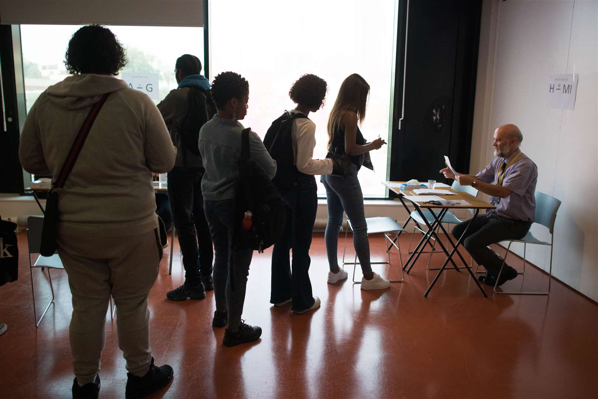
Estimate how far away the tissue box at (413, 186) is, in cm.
379.1
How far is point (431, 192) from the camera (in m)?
3.572
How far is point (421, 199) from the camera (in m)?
3.303
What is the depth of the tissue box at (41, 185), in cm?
353.7
